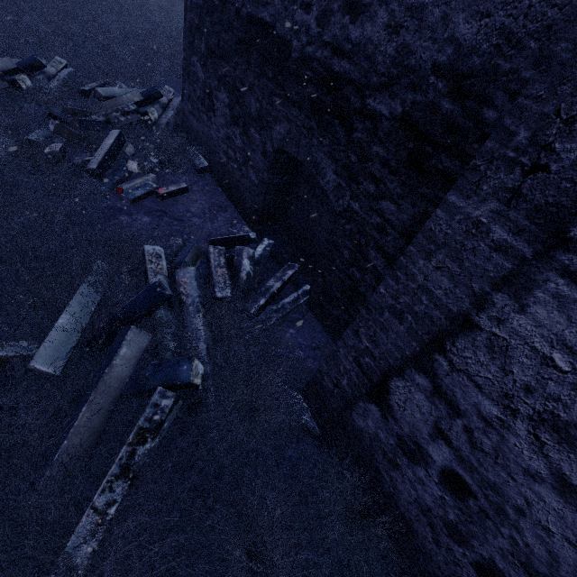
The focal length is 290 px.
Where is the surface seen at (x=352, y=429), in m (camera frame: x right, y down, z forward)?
(0.49, 1.07, 2.20)

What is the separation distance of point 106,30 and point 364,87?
10.5m

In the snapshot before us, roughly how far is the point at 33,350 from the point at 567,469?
3.19 metres

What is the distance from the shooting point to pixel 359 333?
1.94 metres

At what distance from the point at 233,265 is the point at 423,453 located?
266cm

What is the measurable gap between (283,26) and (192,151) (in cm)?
277

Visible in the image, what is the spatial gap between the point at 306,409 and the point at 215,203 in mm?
3644

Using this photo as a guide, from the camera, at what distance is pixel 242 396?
246cm

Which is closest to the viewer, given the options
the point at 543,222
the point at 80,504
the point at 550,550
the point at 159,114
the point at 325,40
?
the point at 543,222

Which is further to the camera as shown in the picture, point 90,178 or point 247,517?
point 90,178

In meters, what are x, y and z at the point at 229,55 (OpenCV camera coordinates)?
(-0.80, -3.17, 3.93)

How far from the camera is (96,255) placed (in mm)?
2988

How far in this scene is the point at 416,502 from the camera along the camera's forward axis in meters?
1.81

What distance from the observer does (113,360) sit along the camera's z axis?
6.85 ft

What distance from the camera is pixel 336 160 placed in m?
2.81

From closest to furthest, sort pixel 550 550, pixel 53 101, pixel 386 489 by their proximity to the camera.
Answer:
pixel 550 550 → pixel 386 489 → pixel 53 101

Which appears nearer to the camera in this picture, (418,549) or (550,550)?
(550,550)

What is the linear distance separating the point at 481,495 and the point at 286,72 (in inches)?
152

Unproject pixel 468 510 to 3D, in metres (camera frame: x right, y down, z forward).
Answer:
(0.94, 1.17, 1.51)

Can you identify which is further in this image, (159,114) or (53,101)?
(159,114)

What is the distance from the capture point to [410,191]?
7.42 feet

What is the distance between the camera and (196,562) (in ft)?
5.86

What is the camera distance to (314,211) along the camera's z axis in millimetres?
3840
